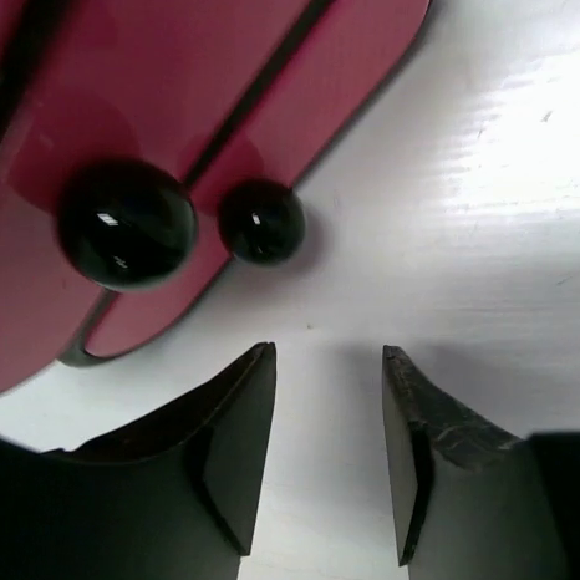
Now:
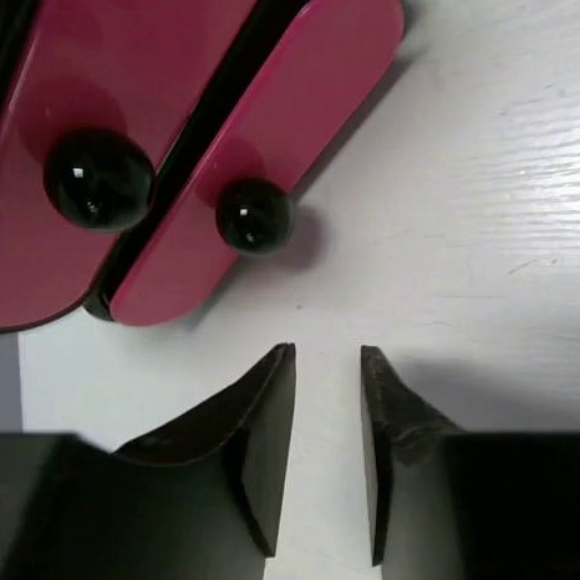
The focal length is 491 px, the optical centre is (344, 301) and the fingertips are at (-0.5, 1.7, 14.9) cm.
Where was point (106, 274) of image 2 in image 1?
[91, 316]
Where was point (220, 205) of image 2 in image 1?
[228, 219]
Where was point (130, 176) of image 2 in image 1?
[170, 217]
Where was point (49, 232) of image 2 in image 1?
[35, 285]
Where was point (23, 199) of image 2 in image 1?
[15, 256]
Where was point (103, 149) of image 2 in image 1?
[134, 188]
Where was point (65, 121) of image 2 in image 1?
[74, 154]
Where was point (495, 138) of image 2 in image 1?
[538, 144]
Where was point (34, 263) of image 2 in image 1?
[10, 322]
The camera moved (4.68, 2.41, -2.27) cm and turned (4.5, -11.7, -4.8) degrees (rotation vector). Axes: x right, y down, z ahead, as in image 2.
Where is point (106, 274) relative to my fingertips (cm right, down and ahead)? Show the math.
Same point in image 1: (91, 316)
Lens distortion: small
Corrected for the turn = (91, 316) rotated by (-4.5, 11.7, 4.8) degrees = (205, 336)
Disparity in x = 205 - 106 = 99 px
Pixels from centre = 205 - 344 = -139 px
Depth = (focal length * move right - pixels from centre * move ahead) / disparity = (491 * 4.68 - (-139) * (-2.27)) / 99 = (2297.88 - 315.53) / 99 = 1982.35 / 99 = 20.0 cm
Right of the camera = (x - centre x) * depth / focal length = (106 - 344) * 20.0 / 491 = -9.7 cm
Down from the camera = (y - centre y) * depth / focal length = (274 - 301) * 20.0 / 491 = -1.1 cm
From the fingertips = (right, down, depth) - fingertips = (-9.7, -1.1, 20.0) - (-0.5, 1.7, 14.9) = (-9.2, -2.8, 5.1) cm
Would the fingertips close on that exact spot? no
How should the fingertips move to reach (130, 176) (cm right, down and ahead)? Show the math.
Same point in image 1: (170, 217)
Lens distortion: small
Corrected for the turn = (170, 217) rotated by (-4.5, 11.7, 4.8) degrees = (283, 250)
Disparity in x = 283 - 130 = 153 px
Pixels from centre = 283 - 344 = -61 px
Depth = (focal length * move right - pixels from centre * move ahead) / disparity = (491 * 4.68 - (-61) * (-2.27)) / 153 = (2297.88 - 138.47) / 153 = 2159.41 / 153 = 14.1 cm
Right of the camera = (x - centre x) * depth / focal length = (130 - 344) * 14.1 / 491 = -6.1 cm
Down from the camera = (y - centre y) * depth / focal length = (176 - 301) * 14.1 / 491 = -3.6 cm
From the fingertips = (right, down, depth) - fingertips = (-6.1, -3.6, 14.1) - (-0.5, 1.7, 14.9) = (-5.6, -5.3, -0.8) cm
Would the fingertips close on that exact spot? no
